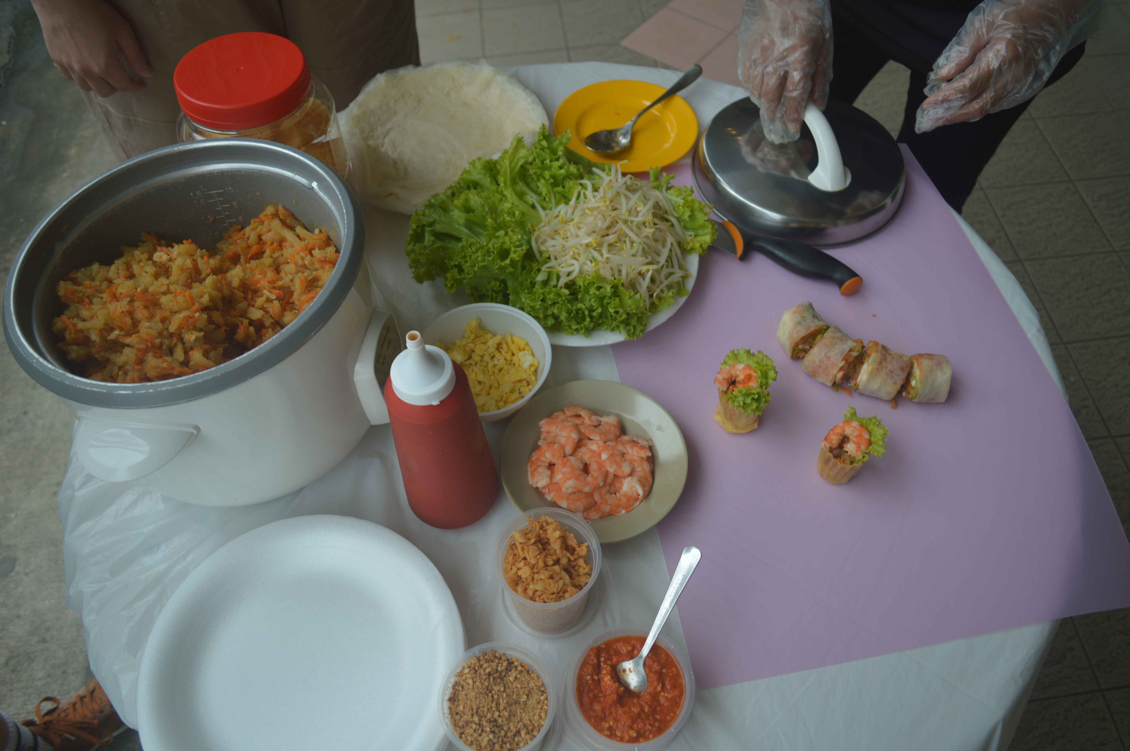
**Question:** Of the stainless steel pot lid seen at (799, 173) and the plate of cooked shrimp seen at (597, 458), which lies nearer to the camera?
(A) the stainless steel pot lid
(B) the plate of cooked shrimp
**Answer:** B

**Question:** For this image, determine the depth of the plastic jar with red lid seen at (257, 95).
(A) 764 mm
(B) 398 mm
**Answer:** A

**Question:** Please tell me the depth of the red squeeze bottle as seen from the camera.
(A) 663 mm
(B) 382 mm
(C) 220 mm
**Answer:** A

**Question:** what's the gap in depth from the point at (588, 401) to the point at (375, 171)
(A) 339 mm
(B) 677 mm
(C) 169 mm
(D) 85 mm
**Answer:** C

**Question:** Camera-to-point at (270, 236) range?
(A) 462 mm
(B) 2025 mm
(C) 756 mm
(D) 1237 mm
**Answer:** C

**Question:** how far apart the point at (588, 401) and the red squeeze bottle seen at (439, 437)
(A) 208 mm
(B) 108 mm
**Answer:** A

